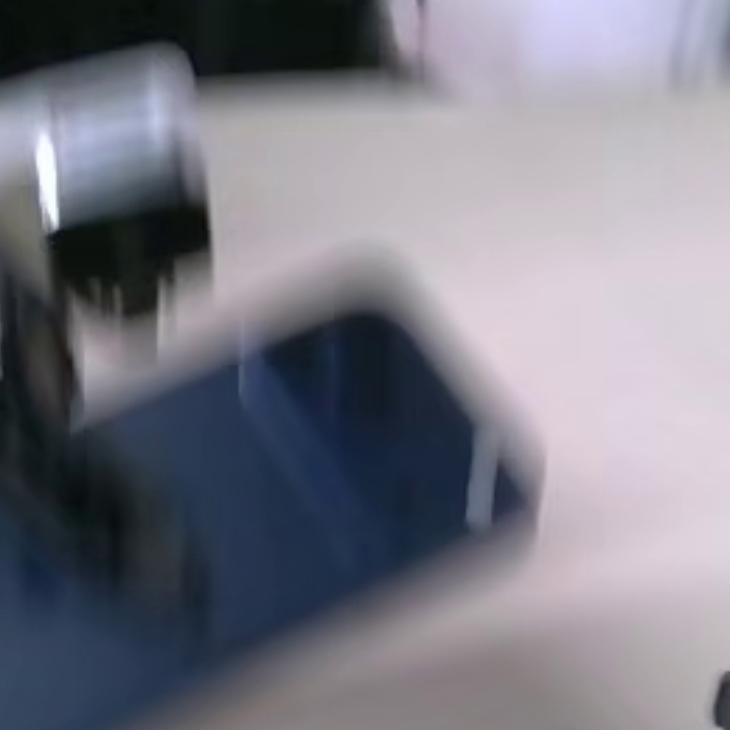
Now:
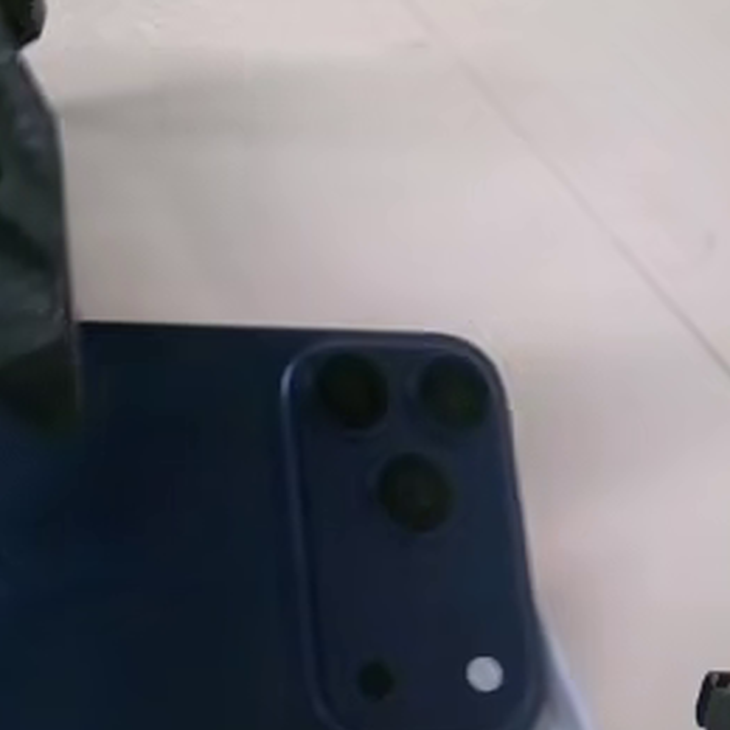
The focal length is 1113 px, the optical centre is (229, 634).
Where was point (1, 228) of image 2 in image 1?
moved
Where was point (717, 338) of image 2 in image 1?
out of view
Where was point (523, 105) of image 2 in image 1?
out of view
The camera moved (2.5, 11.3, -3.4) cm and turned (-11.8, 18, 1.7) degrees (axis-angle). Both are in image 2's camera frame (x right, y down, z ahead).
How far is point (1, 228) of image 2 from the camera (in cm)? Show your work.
Match in image 1: it moved, so can't triangulate
Estimated depth ≈ 9.8 cm
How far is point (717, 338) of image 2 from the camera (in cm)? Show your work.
Match in image 1: out of view, so can't triangulate
Estimated depth ≈ 31.8 cm
